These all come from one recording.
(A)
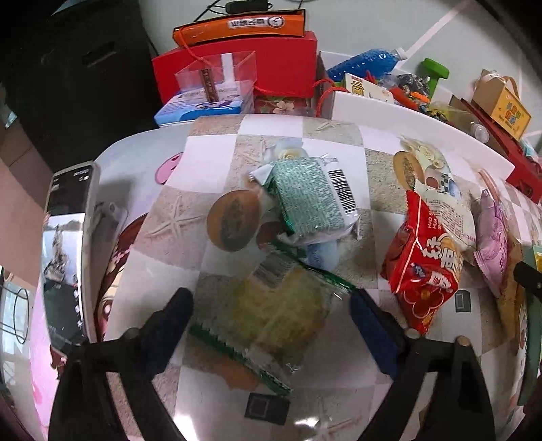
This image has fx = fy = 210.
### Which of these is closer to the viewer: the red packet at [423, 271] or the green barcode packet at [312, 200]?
red packet

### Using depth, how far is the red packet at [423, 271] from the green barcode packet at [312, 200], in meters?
0.079

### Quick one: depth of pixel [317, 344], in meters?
0.111

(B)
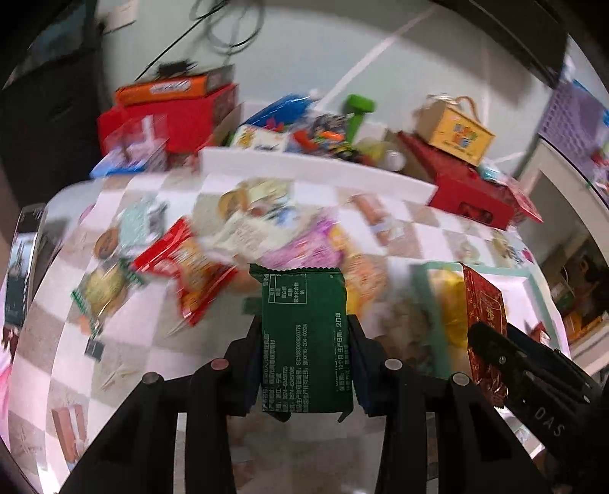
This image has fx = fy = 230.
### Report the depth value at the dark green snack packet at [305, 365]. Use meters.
0.093

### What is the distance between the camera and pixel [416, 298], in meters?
0.250

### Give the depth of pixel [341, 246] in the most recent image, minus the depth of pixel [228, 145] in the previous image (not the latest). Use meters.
0.049

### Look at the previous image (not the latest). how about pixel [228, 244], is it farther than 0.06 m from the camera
yes

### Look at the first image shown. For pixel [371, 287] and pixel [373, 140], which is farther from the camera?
pixel [373, 140]

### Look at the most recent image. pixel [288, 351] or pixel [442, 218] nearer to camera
pixel [288, 351]

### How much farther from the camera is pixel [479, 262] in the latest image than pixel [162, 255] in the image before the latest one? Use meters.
0.179

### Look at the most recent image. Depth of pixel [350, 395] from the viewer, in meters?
0.086

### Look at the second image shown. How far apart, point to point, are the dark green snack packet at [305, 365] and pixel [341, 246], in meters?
0.155

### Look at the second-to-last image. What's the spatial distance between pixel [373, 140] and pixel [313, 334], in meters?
0.189

